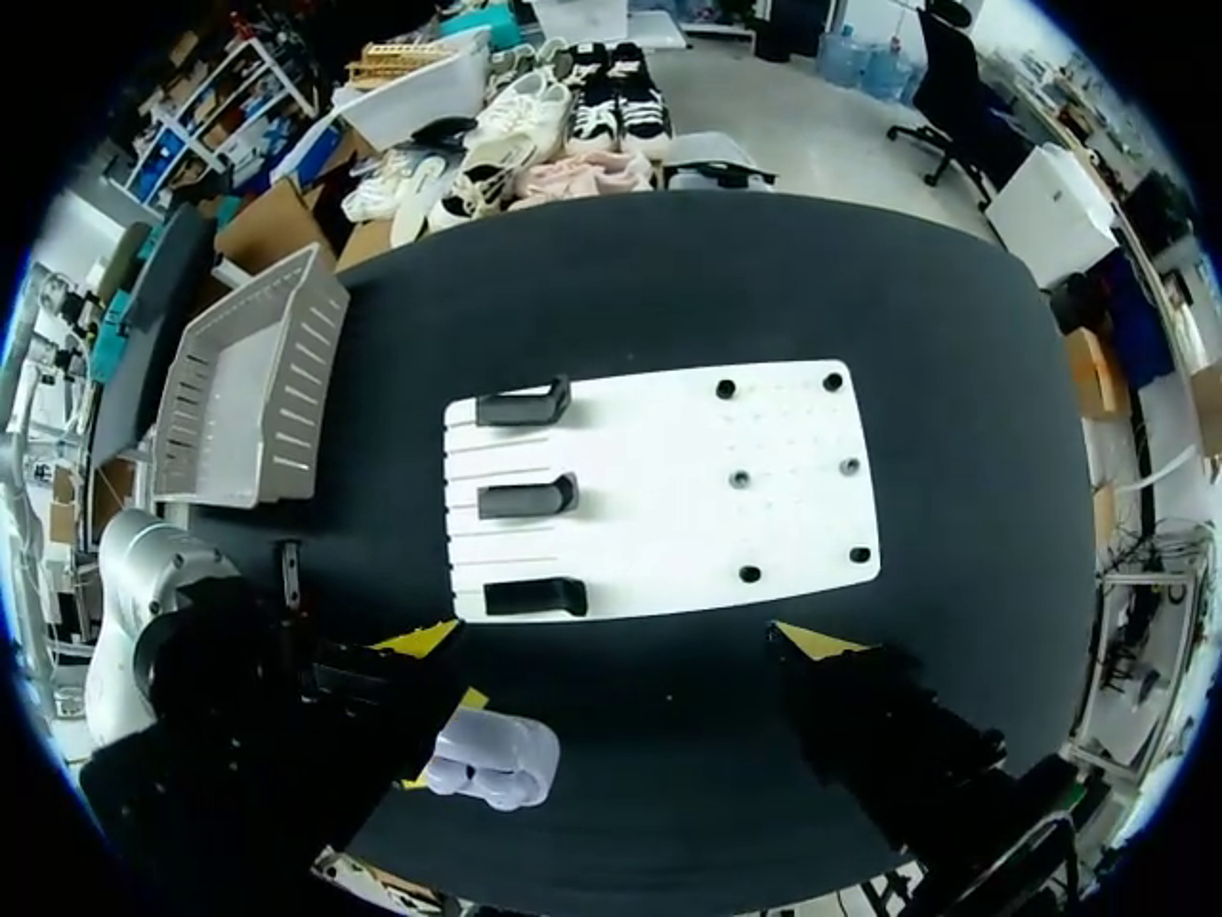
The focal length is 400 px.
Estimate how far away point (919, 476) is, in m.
0.246
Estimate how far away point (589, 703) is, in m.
0.250
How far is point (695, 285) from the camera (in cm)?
28.2
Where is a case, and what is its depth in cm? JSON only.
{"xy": [495, 753], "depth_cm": 9.6}
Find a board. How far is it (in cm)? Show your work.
Position in the image: (648, 469)
Endpoints: (645, 372), (670, 612)
Span in the image = √((670 − 645)² + (612 − 372)²) = 241 px
Physical span ≈ 16.0 cm
Distance from the camera = focal length × physical span ÷ span in the image = 400 × 16.0 ÷ 241 = 26.6 cm
